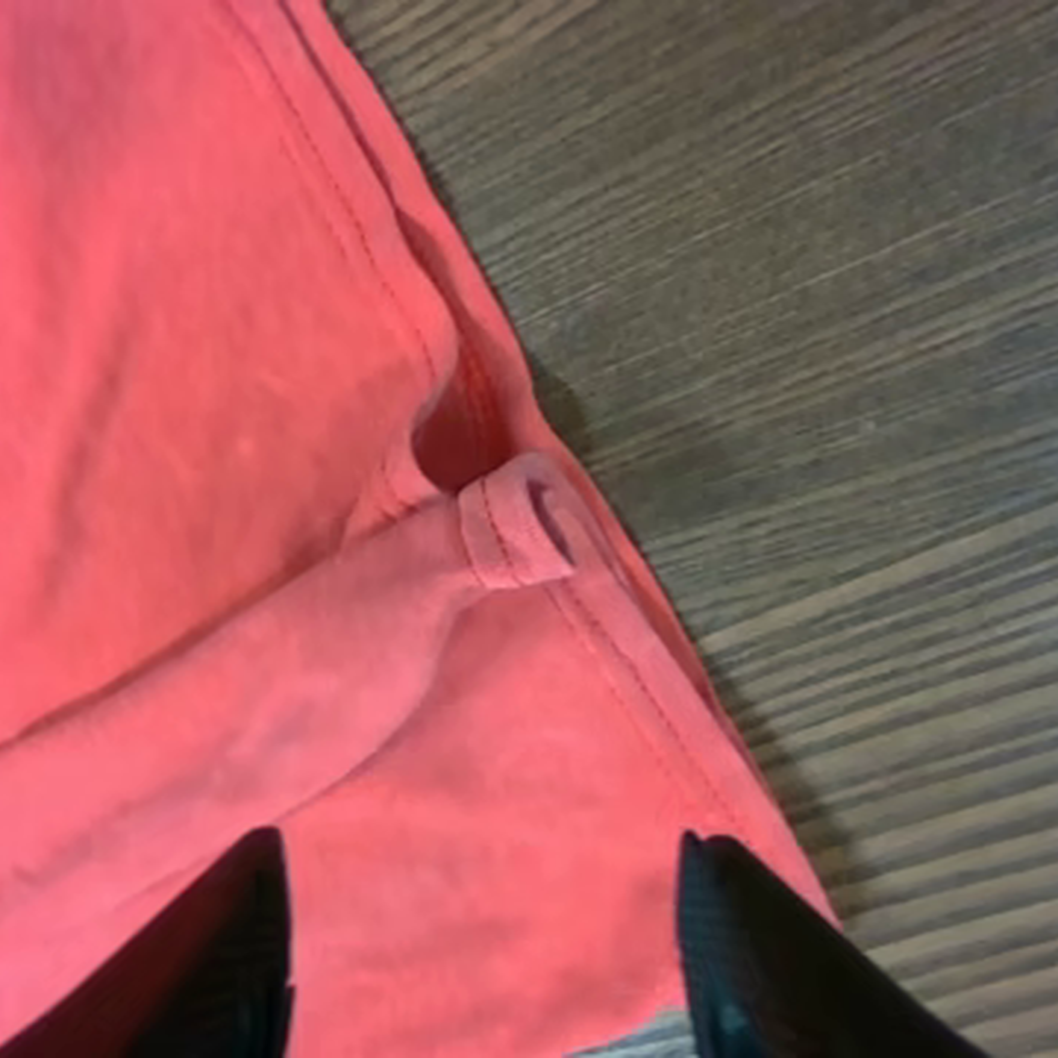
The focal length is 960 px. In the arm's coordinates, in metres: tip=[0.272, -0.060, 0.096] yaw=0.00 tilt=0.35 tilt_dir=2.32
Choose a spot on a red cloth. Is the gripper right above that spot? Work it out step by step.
Red cloth: at (107, 559)
Going straight down, the gripper lands at: (635, 607)
Error right in the picture ≈ -0.129 m
Error up in the picture ≈ 0.002 m
Picture right, in the arm's axes = (cos(yaw), sin(yaw)) = (cos(0.00), sin(0.00)) = (1.000, 0.000)
Picture up, in the arm's axes = (-sin(yaw), cos(yaw)) = (0.000, 1.000)
Move = error right * picture right + error up * picture up = -0.129 * (1.000, 0.000) + 0.002 * (0.000, 1.000) = (-0.129, 0.002) m
New position = tip + move = (0.272, -0.060) + (-0.129, 0.002) = (0.143, -0.058) m
Length of the move = sqrt((-0.129)^2 + 0.002^2) = 0.129 m
Lined up (within 0.02 m)? 0.129 >= 0.02, so no
